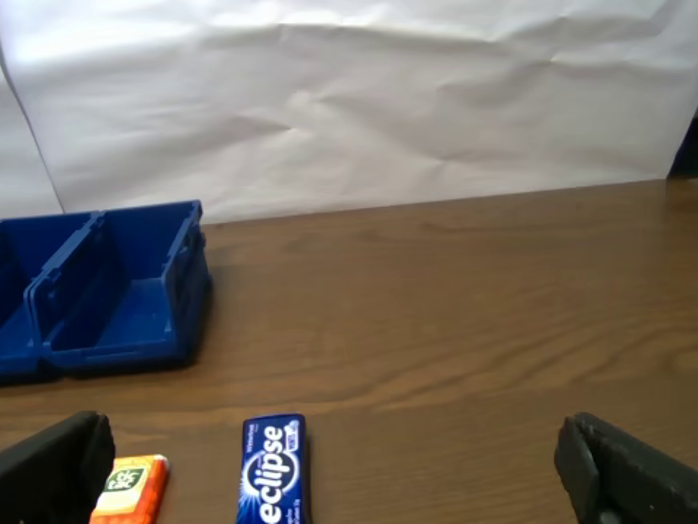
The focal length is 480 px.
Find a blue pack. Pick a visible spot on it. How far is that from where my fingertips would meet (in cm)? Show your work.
Where the fingertips would meet: pixel (342, 413), depth ≈ 9.9 cm
Blue pack: pixel (274, 470), depth ≈ 26.2 cm
Ahead = object depth - fingertip depth = 26.2 - 9.9 = 16.3 cm
Right of the fingertips ≈ -3.7 cm
Down from the fingertips ≈ 8.2 cm
Straight-line distance = √(ahead² + right² + down²) = √(16.3² + (-3.7)² + 8.2²) = 18.6 cm
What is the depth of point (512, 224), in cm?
57.1
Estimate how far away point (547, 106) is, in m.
0.592
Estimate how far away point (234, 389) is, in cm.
35.5
